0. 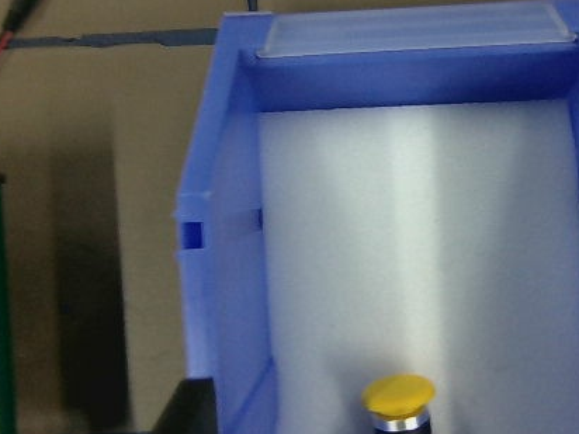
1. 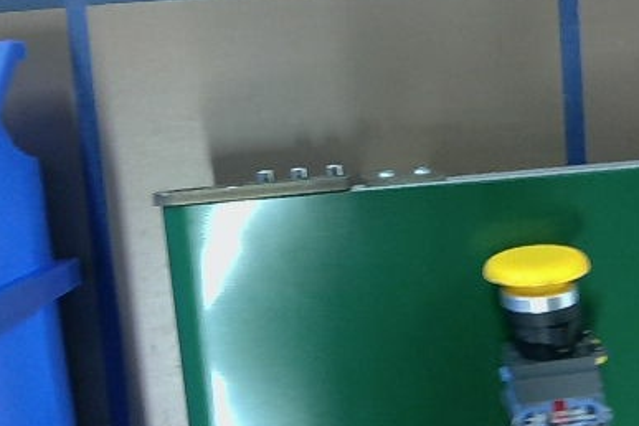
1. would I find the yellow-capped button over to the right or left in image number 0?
Right.
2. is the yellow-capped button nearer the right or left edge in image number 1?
Right.
